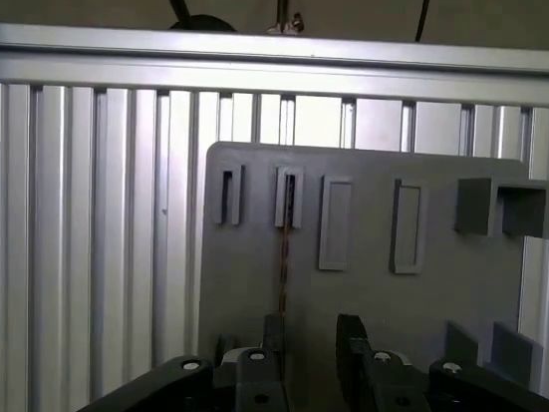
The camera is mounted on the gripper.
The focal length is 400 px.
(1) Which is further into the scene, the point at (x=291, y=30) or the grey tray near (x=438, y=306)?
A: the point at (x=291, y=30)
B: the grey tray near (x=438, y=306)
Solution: A
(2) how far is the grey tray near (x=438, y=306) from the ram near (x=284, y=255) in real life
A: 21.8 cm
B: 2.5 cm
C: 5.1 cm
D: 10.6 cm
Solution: D
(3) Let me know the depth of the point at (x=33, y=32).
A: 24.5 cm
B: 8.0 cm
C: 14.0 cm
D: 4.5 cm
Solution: A
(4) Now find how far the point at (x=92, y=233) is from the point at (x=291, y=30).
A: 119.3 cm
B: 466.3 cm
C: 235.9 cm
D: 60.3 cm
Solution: D
